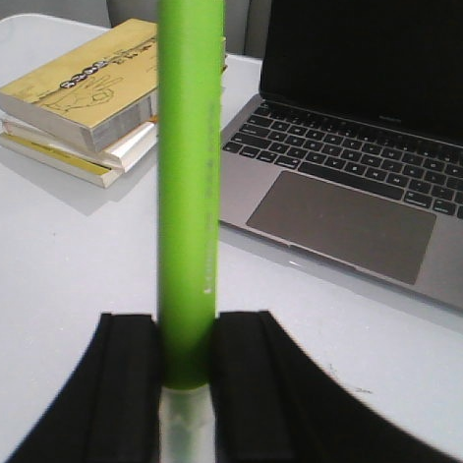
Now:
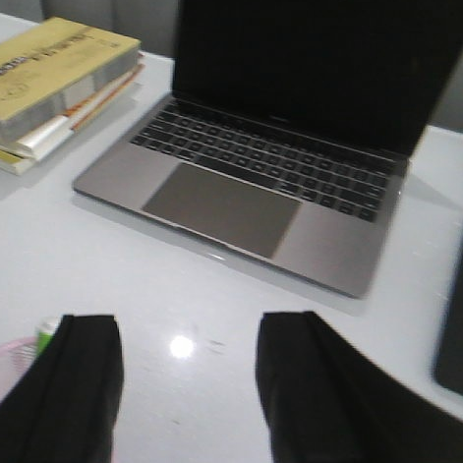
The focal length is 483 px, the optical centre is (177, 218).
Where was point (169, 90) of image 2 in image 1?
[257, 92]
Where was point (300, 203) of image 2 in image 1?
[434, 217]
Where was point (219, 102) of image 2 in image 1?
[318, 103]
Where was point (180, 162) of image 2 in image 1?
[282, 170]
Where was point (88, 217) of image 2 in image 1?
hidden
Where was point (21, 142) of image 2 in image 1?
[108, 151]
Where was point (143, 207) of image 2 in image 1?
[247, 222]
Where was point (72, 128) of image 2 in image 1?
[158, 135]
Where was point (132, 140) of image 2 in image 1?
[224, 146]
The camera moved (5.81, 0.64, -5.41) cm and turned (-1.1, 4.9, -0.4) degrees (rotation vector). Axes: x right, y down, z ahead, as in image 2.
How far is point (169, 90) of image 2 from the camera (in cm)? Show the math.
Match in image 1: (257, 92)
Lens distortion: small
Without the rotation = (257, 92) rotated by (1.1, -4.9, 0.4) degrees = (216, 84)
Parallax in x = 216 − 169 = 47 px
Pixels from centre = 216 − 177 = 39 px
Depth = (focal length × move right − pixels from centre × move ahead) / parallax = (483 × 5.81 − 39 × (-5.41)) / 47 = (2806.23 − (-210.99)) / 47 = 3017.22 / 47 = 64.2 cm
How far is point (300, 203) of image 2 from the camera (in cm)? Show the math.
Match in image 1: (434, 217)
Lens distortion: small
Without the rotation = (434, 217) rotated by (1.1, -4.9, 0.4) degrees = (383, 210)
Parallax in x = 383 − 300 = 83 px
Pixels from centre = 383 − 177 = 206 px
Depth = (focal length × move right − pixels from centre × move ahead) / parallax = (483 × 5.81 − 206 × (-5.41)) / 83 = (2806.23 − (-1114.46)) / 83 = 3920.69 / 83 = 47.2 cm
